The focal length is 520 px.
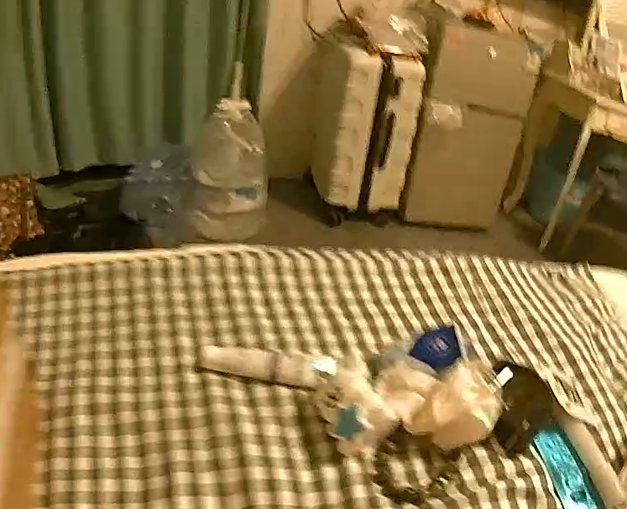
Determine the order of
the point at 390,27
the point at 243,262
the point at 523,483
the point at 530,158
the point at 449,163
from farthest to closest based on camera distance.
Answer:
the point at 530,158, the point at 449,163, the point at 390,27, the point at 243,262, the point at 523,483

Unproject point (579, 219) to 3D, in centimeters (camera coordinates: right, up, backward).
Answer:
(106.2, 20.1, -190.5)

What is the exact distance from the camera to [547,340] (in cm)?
50.1

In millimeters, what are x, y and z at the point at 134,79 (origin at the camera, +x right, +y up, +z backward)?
(-677, 729, -1887)

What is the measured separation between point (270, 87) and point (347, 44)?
41.8 centimetres

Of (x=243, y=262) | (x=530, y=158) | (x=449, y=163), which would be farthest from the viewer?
(x=530, y=158)

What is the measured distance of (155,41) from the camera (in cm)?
182.4

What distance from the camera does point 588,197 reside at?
1841mm

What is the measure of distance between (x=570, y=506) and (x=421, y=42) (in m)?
1.563

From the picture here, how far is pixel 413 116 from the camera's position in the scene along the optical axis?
1.687 m

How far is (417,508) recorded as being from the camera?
333 millimetres

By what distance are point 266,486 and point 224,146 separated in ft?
4.325

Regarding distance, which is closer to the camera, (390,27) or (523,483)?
(523,483)

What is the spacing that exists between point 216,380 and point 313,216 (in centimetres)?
150.4

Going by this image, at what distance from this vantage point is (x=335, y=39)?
1727mm

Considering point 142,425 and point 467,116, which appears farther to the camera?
point 467,116

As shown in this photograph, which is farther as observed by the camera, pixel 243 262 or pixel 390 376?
pixel 243 262

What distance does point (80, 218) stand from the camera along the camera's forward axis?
1608mm

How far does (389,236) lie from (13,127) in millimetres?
1460

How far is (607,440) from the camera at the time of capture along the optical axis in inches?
16.02

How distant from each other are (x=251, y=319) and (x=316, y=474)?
0.537 ft

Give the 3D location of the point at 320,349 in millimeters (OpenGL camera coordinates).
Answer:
(6, -84, -451)

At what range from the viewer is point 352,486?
1.127 ft
